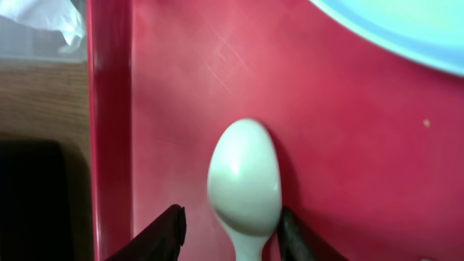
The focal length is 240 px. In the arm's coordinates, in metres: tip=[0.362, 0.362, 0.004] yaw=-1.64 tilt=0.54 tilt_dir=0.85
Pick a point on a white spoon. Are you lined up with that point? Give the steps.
White spoon: pixel (243, 174)
Spot straight below the gripper: (229, 216)
Gap right in the picture: about 0.007 m
Gap up in the picture: about 0.020 m
Picture right, in the arm's axes = (cos(yaw), sin(yaw)) = (cos(-1.64), sin(-1.64)) = (-0.069, -0.998)
Picture up, in the arm's axes = (-sin(yaw), cos(yaw)) = (0.998, -0.069)
Move = gap right * picture right + gap up * picture up = 0.007 * (-0.069, -0.998) + 0.020 * (0.998, -0.069) = (0.019, -0.008) m
Goal = tip + move = (0.362, 0.362) + (0.019, -0.008) = (0.381, 0.354) m
Distance to move = sqrt(0.019^2 + (-0.008)^2) = 0.021 m
Lined up (within 0.02 m)? 0.021 >= 0.02, so no
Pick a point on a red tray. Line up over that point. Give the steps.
Red tray: pixel (201, 64)
Spot straight below the gripper: (229, 216)
Gap right in the picture: about -0.020 m
Gap up in the picture: about 0.064 m
Picture right, in the arm's axes = (cos(yaw), sin(yaw)) = (cos(-1.64), sin(-1.64)) = (-0.069, -0.998)
Picture up, in the arm's axes = (-sin(yaw), cos(yaw)) = (0.998, -0.069)
Move = gap right * picture right + gap up * picture up = -0.020 * (-0.069, -0.998) + 0.064 * (0.998, -0.069) = (0.065, 0.016) m
Goal = tip + move = (0.362, 0.362) + (0.065, 0.016) = (0.427, 0.378) m
Distance to move = sqrt(0.065^2 + 0.016^2) = 0.067 m
Lined up before the move (within 0.02 m)? 0.067 >= 0.02, so no
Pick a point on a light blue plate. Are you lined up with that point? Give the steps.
Light blue plate: pixel (415, 27)
Spot straight below the gripper: (229, 216)
Gap right in the picture: about 0.056 m
Gap up in the picture: about 0.068 m
Picture right, in the arm's axes = (cos(yaw), sin(yaw)) = (cos(-1.64), sin(-1.64)) = (-0.069, -0.998)
Picture up, in the arm's axes = (-sin(yaw), cos(yaw)) = (0.998, -0.069)
Move = gap right * picture right + gap up * picture up = 0.056 * (-0.069, -0.998) + 0.068 * (0.998, -0.069) = (0.064, -0.061) m
Goal = tip + move = (0.362, 0.362) + (0.064, -0.061) = (0.426, 0.301) m
Distance to move = sqrt(0.064^2 + (-0.061)^2) = 0.088 m
Lined up (within 0.02 m)? 0.088 >= 0.02, so no
